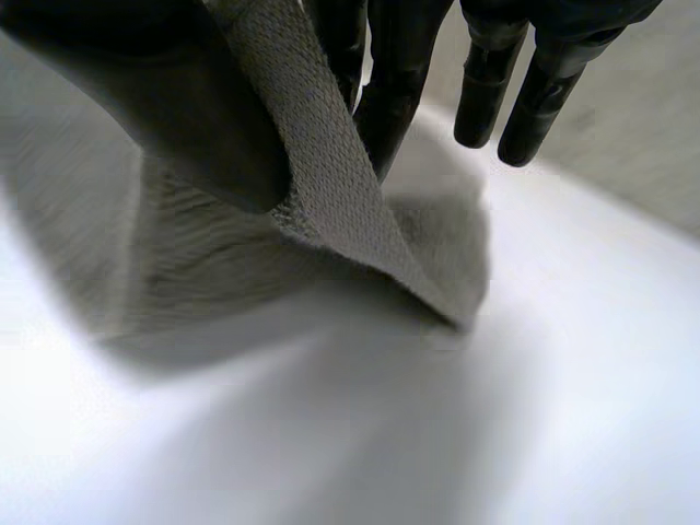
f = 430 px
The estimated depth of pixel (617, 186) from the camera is 566 mm.
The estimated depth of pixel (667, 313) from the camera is 379 mm.
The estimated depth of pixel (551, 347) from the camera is 306 mm.
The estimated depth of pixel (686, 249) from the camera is 493 mm.
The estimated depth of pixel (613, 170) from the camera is 564 mm.
